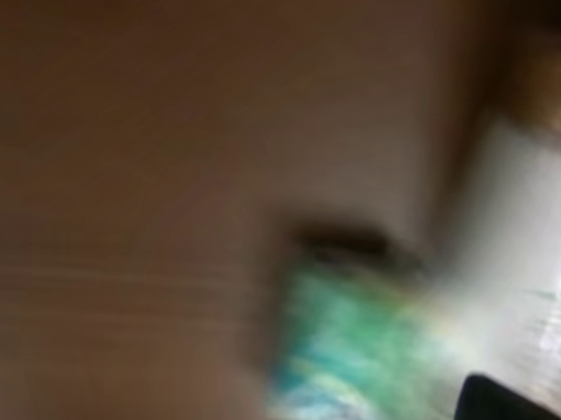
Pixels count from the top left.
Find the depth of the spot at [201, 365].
I'd estimate 8.6 inches.

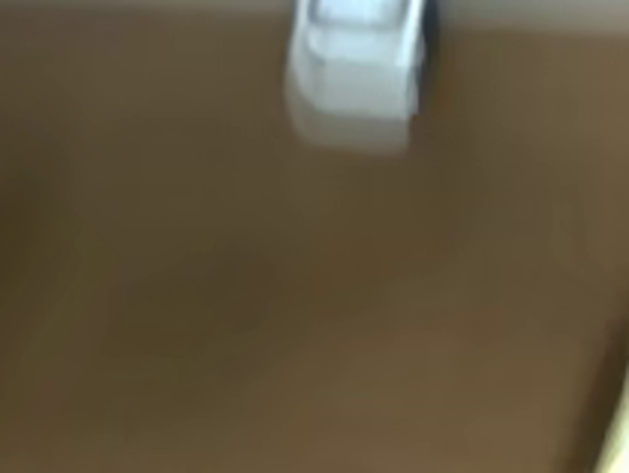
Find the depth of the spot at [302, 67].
I'd estimate 27.5 inches.

